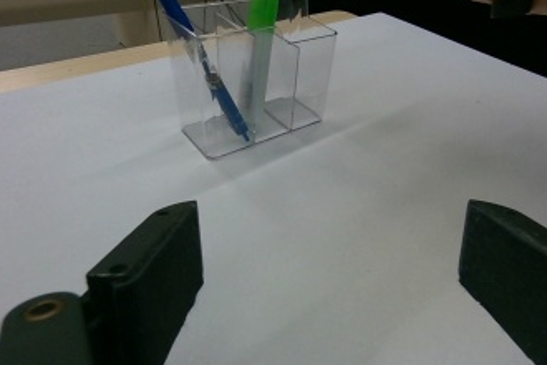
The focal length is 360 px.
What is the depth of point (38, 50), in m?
1.920
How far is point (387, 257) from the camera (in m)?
0.245
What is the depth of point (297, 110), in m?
0.329
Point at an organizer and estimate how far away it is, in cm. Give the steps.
Position in the image: (271, 63)
Edge pixels: (176, 85), (330, 63)
Apparent size = sqrt((330 - 176)**2 + (85 - 63)**2) = 156 px
True size ~ 13.2 cm
Depth = focal length * true size / apparent size = 360 * 13.2 / 156 = 30.5 cm
